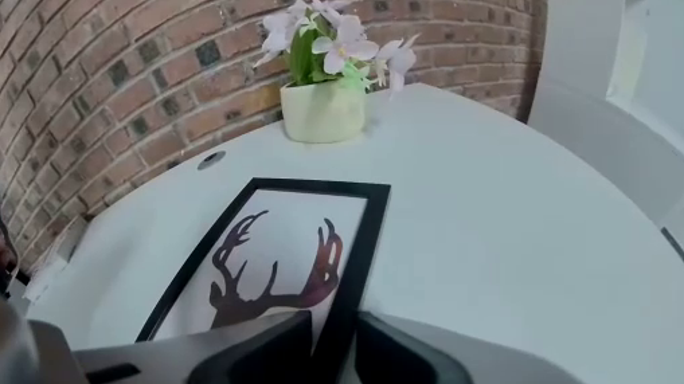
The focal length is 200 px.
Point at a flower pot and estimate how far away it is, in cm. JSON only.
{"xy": [320, 113], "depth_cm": 23.9}
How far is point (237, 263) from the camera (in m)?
0.160
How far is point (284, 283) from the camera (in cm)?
14.1
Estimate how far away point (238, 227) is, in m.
0.190
